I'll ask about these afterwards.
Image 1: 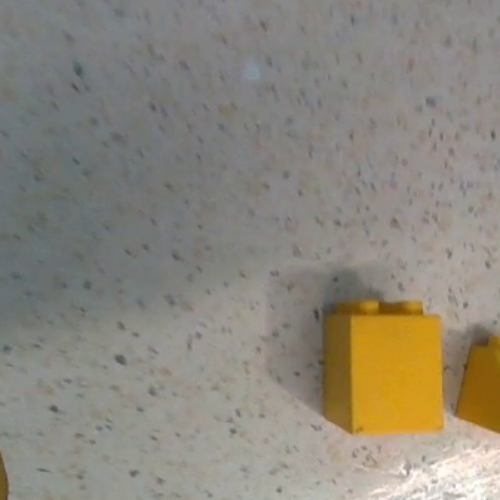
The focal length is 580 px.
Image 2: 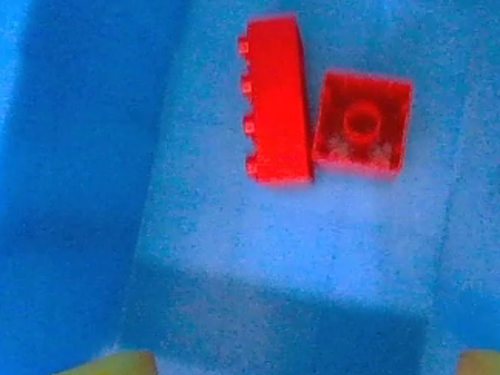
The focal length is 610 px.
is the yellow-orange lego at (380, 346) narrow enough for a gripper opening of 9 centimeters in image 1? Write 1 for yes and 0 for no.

1

